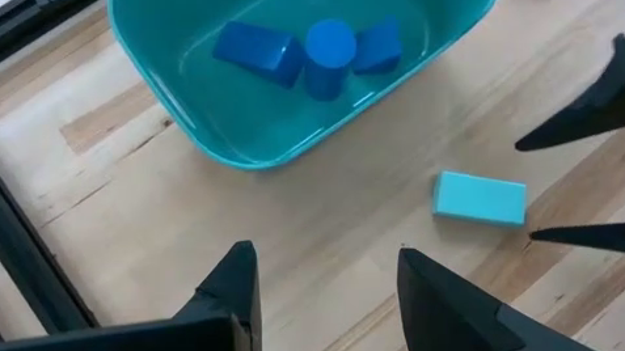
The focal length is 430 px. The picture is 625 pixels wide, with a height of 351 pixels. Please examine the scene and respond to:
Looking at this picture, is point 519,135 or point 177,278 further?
point 519,135

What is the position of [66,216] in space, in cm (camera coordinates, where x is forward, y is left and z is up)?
(29.8, 17.2, -2.9)

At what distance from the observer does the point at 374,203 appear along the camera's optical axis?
0.991ft

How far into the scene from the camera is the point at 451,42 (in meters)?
0.264

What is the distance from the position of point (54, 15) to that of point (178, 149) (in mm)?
137

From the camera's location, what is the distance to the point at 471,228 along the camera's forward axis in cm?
29.9

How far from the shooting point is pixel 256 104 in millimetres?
312

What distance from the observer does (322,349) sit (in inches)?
11.08

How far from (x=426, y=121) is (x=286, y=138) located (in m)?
0.104

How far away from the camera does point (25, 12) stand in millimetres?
309

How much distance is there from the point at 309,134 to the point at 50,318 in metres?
0.209

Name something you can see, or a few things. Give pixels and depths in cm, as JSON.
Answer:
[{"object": "teal bin", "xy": [257, 119], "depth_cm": 31.0}, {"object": "block", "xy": [478, 199], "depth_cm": 28.8}]

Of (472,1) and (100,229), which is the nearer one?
(472,1)

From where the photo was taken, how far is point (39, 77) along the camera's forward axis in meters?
0.319

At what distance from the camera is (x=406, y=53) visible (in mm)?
322

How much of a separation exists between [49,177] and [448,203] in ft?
0.920

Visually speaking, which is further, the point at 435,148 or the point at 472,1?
the point at 435,148

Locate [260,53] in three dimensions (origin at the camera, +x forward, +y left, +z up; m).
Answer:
(0.300, 0.036, 0.085)
